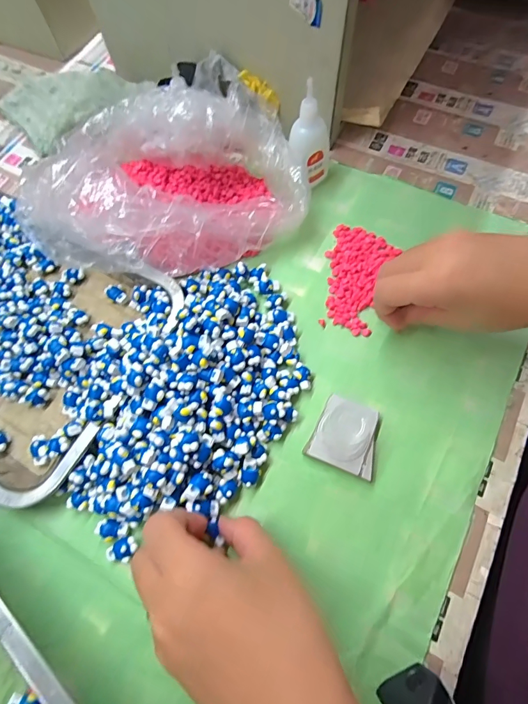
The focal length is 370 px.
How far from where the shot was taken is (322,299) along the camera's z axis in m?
0.326

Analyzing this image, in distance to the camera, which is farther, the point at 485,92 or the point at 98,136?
the point at 485,92

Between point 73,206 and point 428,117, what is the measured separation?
0.378m

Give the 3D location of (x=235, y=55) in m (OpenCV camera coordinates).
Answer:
(-0.033, -0.341, 0.423)

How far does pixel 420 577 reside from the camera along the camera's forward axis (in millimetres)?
239

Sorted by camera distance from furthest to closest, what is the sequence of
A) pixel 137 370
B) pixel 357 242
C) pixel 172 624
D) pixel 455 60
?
pixel 455 60
pixel 357 242
pixel 137 370
pixel 172 624

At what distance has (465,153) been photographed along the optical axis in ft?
1.240

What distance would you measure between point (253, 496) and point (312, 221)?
25.8 centimetres

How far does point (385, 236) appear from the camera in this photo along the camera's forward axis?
34.8cm

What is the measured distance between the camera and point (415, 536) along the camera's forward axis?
0.248 metres

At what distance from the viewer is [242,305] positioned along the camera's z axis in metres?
0.308

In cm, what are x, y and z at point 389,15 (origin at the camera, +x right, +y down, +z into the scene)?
(15.1, -40.5, 44.1)

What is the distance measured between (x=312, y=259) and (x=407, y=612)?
0.280 meters

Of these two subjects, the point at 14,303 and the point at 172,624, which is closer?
the point at 172,624

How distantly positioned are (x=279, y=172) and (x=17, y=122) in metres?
0.342

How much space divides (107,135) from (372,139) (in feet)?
0.905

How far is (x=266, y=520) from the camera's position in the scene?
0.850ft

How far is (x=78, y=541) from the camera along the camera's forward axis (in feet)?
0.862

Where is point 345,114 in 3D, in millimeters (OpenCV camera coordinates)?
(86, -249, 386)

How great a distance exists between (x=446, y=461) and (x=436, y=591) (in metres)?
0.083

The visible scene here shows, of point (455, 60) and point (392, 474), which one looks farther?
point (455, 60)

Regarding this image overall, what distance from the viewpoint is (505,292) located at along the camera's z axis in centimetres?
22.4

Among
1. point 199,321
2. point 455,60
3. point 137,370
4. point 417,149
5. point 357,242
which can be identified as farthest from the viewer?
point 455,60
